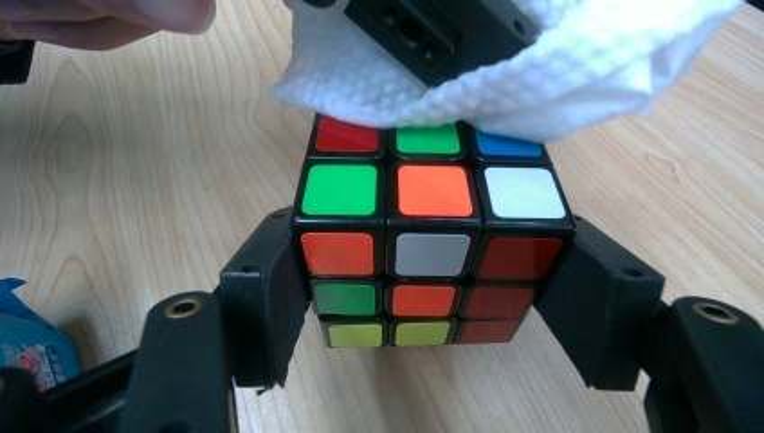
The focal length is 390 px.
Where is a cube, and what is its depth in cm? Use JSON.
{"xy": [431, 242], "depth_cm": 7.1}
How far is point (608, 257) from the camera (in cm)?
6.5
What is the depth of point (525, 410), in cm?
13.6
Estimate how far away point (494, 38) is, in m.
0.074
